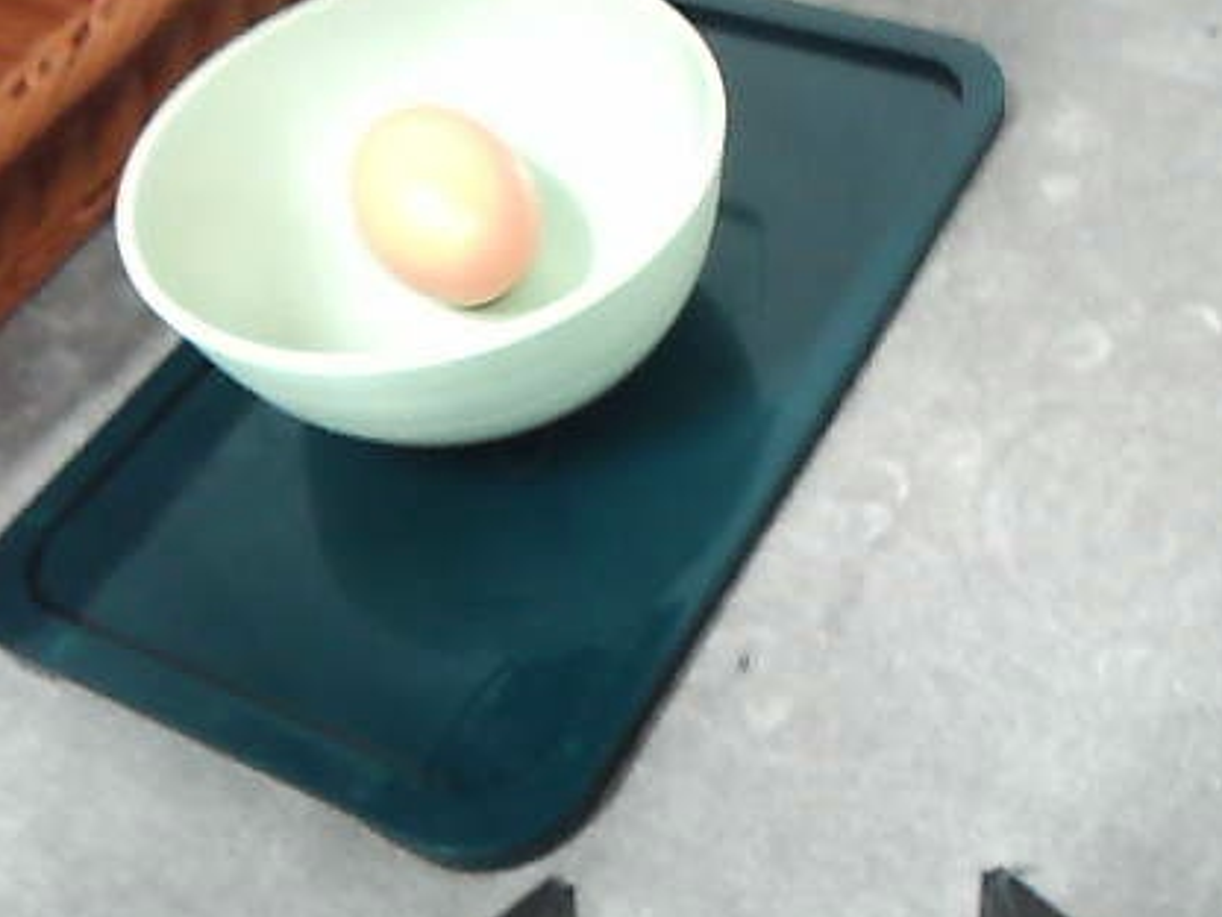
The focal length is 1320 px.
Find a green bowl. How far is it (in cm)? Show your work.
Position in the image: (468, 380)
Endpoints: (118, 201), (715, 201)
Size in the image = 715 − 118 = 597 px
True size ≈ 12.6 cm
Distance from the camera = focal length × true size / size in the image = 1320 × 12.6 / 597 = 27.9 cm
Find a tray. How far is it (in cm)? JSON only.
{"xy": [486, 636], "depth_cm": 29.1}
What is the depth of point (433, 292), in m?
0.319
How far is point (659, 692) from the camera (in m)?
0.283
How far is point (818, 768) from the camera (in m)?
0.272
